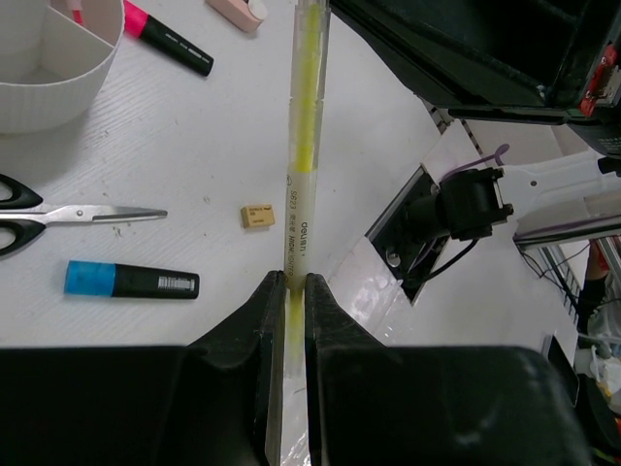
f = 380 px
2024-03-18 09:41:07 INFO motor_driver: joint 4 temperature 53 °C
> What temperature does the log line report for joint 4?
The log line reports 53 °C for joint 4.
> Depth estimate for the blue-and-black highlighter seen at <131, 282>, please. Roughly is fine.
308 mm.
> Figure out whether the spot seen at <301, 146> or the spot at pixel <47, 53> is nearer the camera.
The spot seen at <301, 146> is closer.
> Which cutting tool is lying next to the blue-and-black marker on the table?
A pair of scissors is lying next to the blue-and-black marker.
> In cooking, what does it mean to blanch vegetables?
Blanching means briefly boiling vegetables and then cooling them quickly in ice water.
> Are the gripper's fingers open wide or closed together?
The gripper is closed, with its fingers nearly together around the pen-like item.
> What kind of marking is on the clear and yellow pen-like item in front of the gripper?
Small printed lettering
